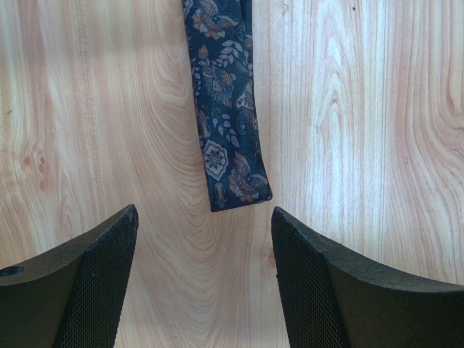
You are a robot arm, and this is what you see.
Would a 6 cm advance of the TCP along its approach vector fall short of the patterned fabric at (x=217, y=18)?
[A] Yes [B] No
A
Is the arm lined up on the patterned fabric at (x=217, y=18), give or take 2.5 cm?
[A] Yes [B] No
B
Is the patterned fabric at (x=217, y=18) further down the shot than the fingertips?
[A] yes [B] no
B
